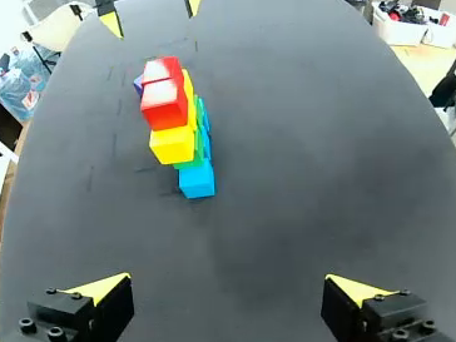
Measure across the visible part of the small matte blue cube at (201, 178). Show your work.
Real size ≈ 3.3 cm
Edge pixels: (180, 182), (213, 177)
Size in pixels = √((213 − 180)² + (182 − 177)²) = 33 px
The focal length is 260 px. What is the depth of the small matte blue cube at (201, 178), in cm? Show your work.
Distance = focal length × real size / size in pixels = 260 × 3.3 / 33 = 26.0 cm
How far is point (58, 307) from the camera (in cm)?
5.8
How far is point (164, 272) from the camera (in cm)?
24.8
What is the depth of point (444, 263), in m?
0.202
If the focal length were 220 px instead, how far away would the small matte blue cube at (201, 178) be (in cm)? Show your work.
Distance = focal length × real size / size in pixels = 220 × 3.3 / 33 = 22.0 cm
